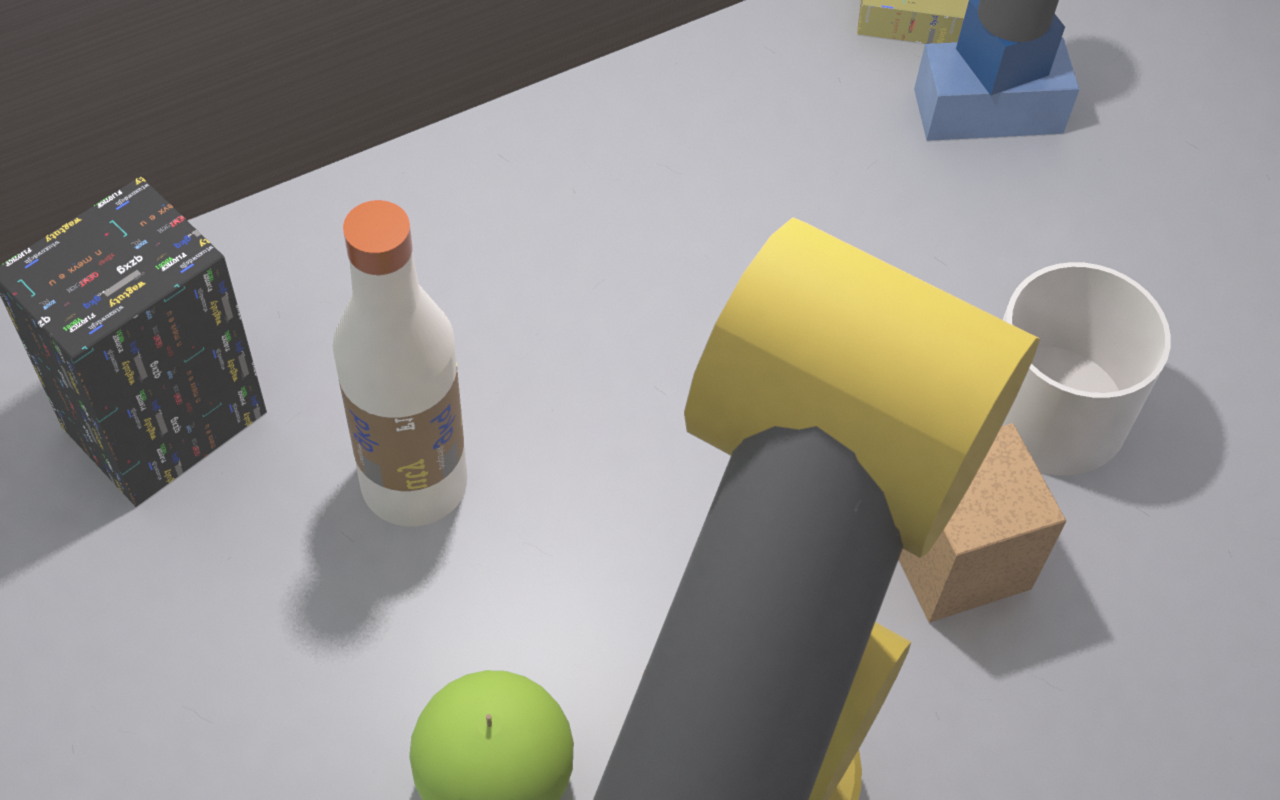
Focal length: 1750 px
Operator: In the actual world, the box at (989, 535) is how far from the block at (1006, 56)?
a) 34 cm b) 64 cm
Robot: a
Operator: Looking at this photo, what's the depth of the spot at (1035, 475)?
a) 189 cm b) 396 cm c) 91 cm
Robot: c
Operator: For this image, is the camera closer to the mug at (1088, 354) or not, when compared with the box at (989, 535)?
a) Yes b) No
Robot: b
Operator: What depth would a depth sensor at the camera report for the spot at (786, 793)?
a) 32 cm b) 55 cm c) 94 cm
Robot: b
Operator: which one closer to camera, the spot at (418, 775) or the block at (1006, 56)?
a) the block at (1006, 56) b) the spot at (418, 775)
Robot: b
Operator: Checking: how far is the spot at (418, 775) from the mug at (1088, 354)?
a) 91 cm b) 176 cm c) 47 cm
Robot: c
